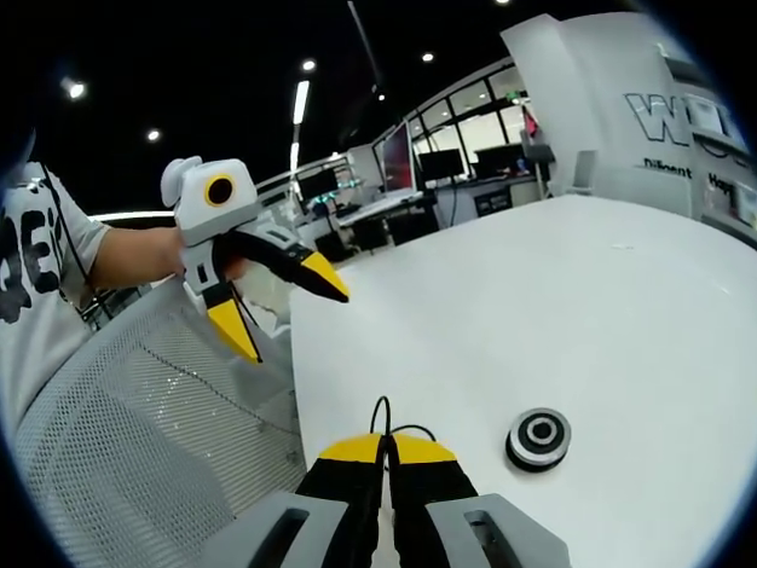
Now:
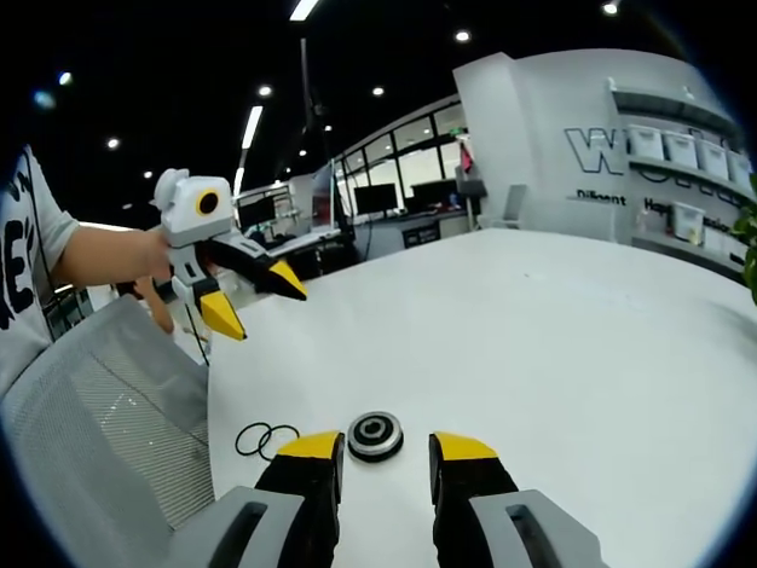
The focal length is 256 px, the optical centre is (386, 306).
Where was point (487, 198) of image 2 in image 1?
[556, 164]
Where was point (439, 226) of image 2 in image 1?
[510, 192]
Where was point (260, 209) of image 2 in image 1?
[321, 181]
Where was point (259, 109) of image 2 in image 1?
[306, 84]
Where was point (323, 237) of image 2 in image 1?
[405, 200]
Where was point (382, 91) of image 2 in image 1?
[432, 56]
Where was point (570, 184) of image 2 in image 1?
[636, 152]
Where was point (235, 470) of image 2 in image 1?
hidden
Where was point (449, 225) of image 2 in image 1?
[519, 191]
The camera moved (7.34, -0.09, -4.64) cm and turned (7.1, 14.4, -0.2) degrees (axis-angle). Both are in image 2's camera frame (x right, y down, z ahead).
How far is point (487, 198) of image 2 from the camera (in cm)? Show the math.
In image 1: (556, 164)
Lens distortion: too large to triangulate
Estimated depth ≈ 231.1 cm
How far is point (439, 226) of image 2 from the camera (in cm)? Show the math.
In image 1: (510, 192)
Lens distortion: too large to triangulate
Estimated depth ≈ 235.8 cm
